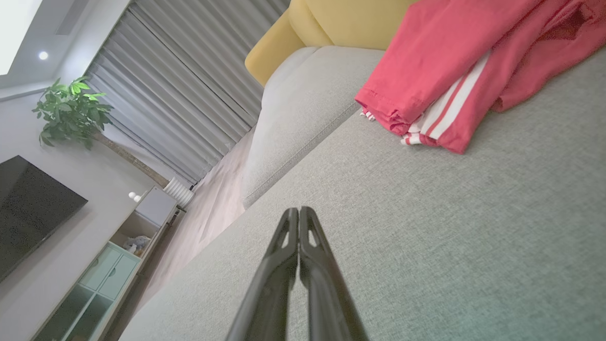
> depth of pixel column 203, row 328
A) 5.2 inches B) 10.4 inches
B
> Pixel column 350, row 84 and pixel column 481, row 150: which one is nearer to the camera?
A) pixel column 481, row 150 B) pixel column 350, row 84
A
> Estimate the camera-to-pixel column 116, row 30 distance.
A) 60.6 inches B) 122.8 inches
B
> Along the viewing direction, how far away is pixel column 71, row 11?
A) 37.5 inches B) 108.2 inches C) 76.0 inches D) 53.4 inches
B
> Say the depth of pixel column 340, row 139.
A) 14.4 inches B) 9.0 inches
A
